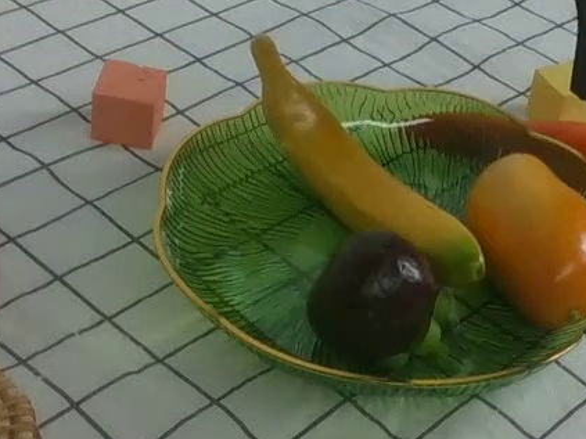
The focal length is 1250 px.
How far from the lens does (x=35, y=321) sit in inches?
25.89

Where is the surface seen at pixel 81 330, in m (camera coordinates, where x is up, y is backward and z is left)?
(-0.057, -0.654, 0.108)

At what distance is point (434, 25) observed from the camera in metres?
0.936

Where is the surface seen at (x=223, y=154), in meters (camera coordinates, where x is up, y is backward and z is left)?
(0.038, -0.728, 0.040)

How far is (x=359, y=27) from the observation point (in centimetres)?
92.9

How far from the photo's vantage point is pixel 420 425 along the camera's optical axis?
61.3cm

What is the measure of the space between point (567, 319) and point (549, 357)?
37 millimetres

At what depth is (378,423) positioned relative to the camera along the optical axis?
614 mm

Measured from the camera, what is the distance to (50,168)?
76.3 centimetres

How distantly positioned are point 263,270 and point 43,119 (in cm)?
19.5

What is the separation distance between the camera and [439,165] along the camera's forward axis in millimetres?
758

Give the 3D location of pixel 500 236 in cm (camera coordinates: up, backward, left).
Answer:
(-0.9, -65.3, -11.0)

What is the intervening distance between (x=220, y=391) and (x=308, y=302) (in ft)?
0.268

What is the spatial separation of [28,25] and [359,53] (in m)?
0.232

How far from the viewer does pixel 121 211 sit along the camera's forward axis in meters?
0.733

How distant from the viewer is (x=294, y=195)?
74.3 cm

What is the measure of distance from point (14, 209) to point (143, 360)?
0.145 metres
